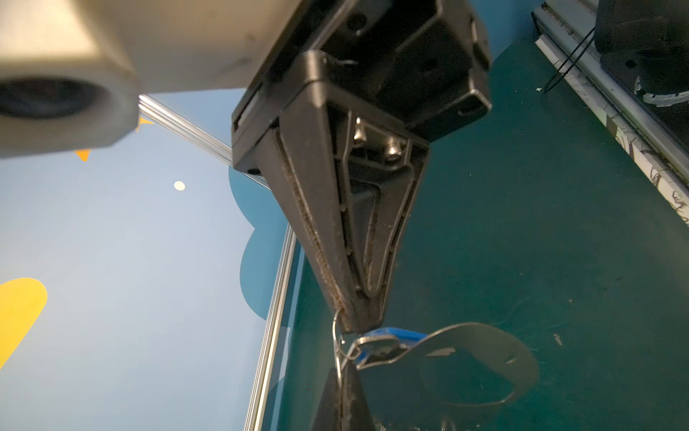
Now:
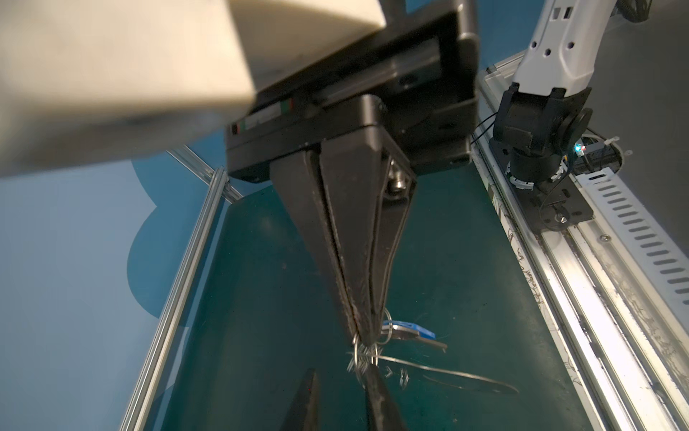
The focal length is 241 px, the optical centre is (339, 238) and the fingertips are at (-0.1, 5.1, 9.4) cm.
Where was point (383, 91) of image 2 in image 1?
[341, 46]
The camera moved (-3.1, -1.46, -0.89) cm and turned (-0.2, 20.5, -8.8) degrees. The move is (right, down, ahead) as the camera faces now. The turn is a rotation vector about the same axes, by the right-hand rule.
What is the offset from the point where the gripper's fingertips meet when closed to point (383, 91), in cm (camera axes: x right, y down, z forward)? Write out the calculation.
Match in image 1: (341, 46)
Lens distortion: small
Without the rotation = (341, 46) rotated by (0.2, -20.5, 8.8) degrees = (283, 33)
Parallax in x = 283 − 383 = -100 px
Pixels from centre = 283 − 339 = -56 px
Depth = (focal length × move right − pixels from centre × move ahead) / parallax = (241 × (-3.1) − (-56) × (-0.89)) / (-100) = (-747.1 − 49.84) / (-100) = -796.94 / (-100) = 8.0 cm
Right of the camera ≈ 1.4 cm
Down from the camera ≈ -4.5 cm
From the fingertips = (right, down, depth) − fingertips = (1.4, -4.5, 8.0) − (-0.1, 5.1, 9.4) = (1.5, -9.6, -1.4) cm
Between the fingers? no
